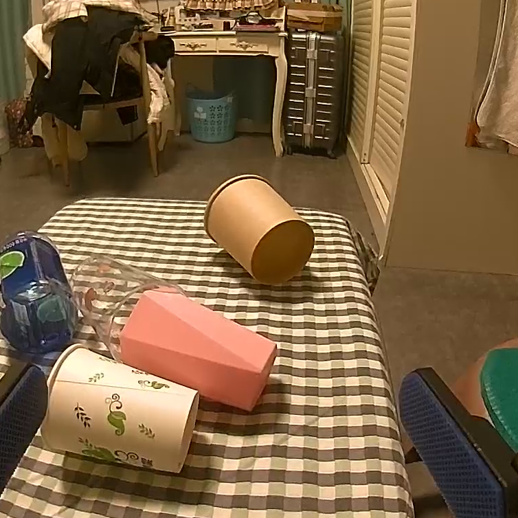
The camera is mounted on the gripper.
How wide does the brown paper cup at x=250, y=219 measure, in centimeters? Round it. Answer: 7
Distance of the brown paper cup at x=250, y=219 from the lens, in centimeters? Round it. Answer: 40
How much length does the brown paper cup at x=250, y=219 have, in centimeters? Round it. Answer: 12
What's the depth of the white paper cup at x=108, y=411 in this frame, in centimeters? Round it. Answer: 22
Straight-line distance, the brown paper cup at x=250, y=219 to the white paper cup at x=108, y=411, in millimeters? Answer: 235
